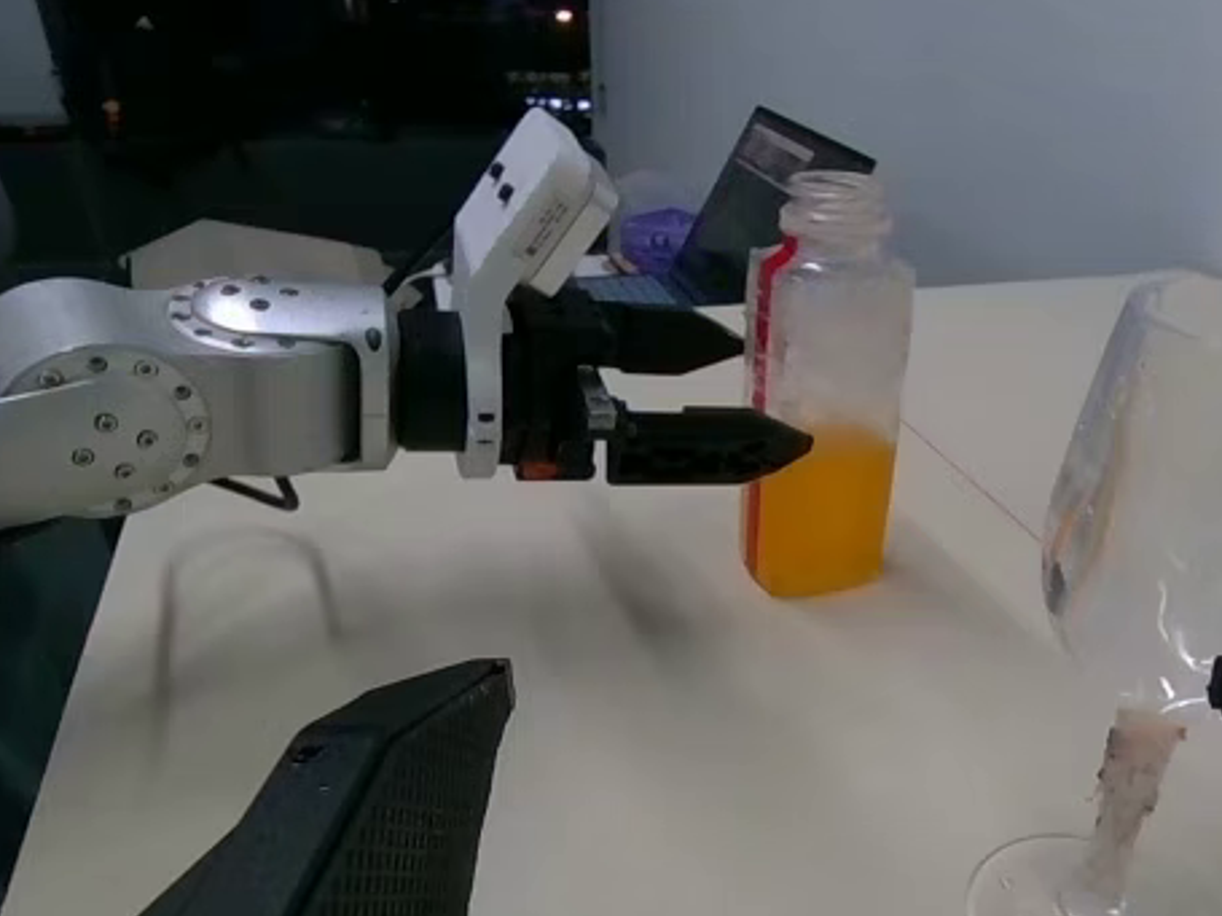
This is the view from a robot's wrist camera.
How wide is the bottle at (833, 350) from the gripper's point of view in centimetres?
Answer: 6.0 cm
Please estimate the real-world length of the bottle at (833, 350), taking its longest visible dimension. Answer in centimetres.
Answer: 15.9 cm
